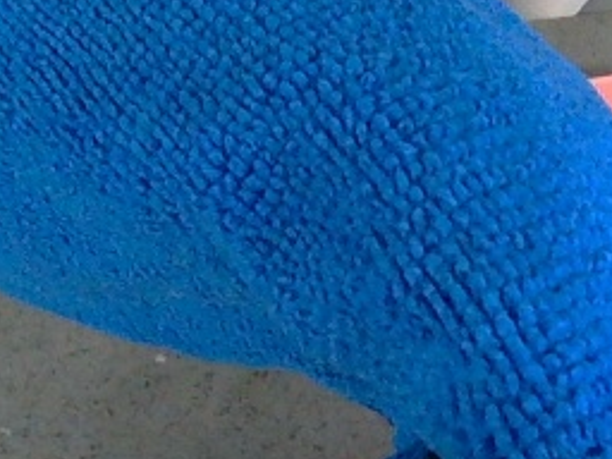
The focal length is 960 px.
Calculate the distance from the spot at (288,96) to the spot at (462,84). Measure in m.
0.018 meters.

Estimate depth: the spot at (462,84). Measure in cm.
9.1 centimeters.

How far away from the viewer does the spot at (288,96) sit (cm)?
9.7 centimeters.

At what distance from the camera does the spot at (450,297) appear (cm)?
7.9 centimeters.

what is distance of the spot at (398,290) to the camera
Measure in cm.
8.2 centimeters.

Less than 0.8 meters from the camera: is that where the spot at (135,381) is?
Yes.

